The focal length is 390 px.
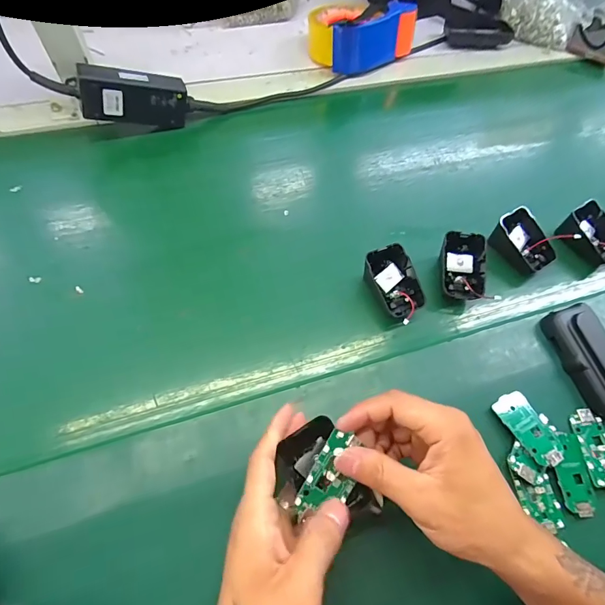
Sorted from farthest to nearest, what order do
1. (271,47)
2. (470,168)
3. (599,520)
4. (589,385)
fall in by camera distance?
(271,47), (470,168), (589,385), (599,520)

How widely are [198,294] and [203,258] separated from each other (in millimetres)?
49

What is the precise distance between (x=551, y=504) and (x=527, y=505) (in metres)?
0.021

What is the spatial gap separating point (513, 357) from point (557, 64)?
60.1cm

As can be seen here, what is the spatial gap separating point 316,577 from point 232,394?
167 millimetres

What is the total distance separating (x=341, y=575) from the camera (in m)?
0.301

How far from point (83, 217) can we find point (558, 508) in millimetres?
570

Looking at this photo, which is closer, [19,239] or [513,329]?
[513,329]

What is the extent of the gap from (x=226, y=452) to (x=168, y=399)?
0.070 meters

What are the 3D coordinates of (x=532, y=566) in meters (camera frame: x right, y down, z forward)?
(0.132, 0.151, 0.217)

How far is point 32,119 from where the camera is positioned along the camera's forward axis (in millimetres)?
510

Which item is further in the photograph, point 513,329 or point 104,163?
point 104,163

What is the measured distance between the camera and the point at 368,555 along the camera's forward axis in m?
0.306

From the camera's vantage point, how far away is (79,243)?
0.464 m

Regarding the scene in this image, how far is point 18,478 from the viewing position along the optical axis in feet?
1.029

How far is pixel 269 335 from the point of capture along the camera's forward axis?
1.840 ft

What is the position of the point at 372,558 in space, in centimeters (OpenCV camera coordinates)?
(5.6, 20.3, 30.5)

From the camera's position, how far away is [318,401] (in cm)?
33.1

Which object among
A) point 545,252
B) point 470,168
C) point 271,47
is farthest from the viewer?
point 271,47

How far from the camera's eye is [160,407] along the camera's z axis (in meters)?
0.340

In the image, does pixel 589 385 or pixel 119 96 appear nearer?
pixel 589 385

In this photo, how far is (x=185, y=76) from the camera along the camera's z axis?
56.5cm

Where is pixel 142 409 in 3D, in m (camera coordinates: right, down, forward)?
(-0.136, 0.092, 0.339)
